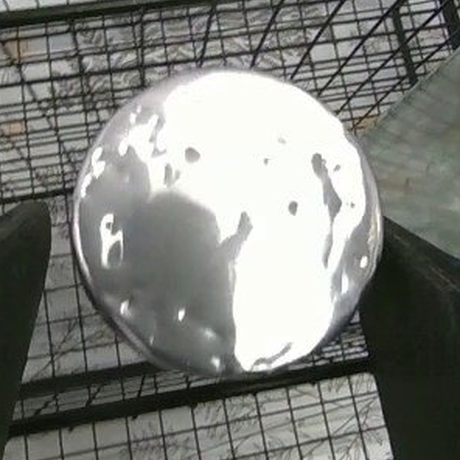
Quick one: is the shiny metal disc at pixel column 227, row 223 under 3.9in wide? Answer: yes
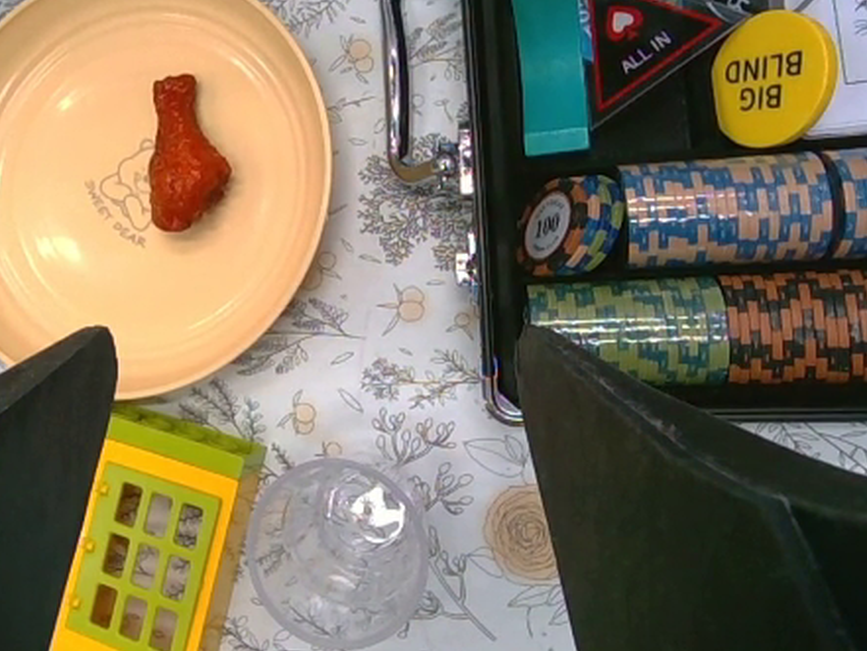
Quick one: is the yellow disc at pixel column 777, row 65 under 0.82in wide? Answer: no
